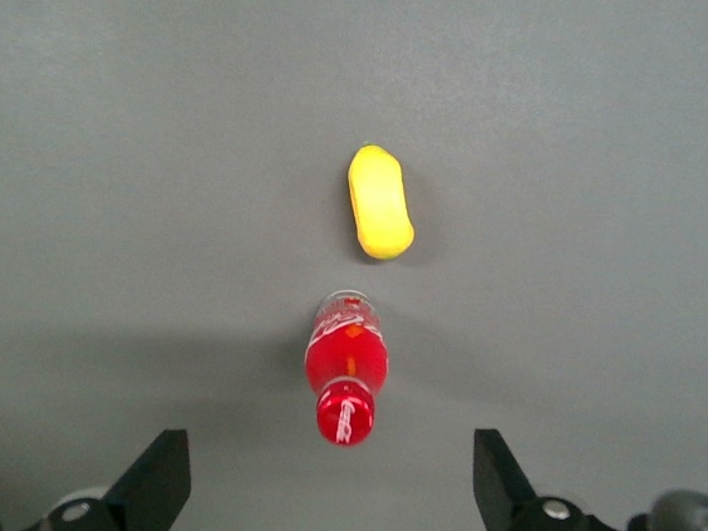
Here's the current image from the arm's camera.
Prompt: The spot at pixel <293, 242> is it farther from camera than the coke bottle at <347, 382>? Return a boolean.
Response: True

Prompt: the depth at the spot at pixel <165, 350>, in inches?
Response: 15.9 in.

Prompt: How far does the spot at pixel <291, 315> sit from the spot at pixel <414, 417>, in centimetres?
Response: 13.9 cm.

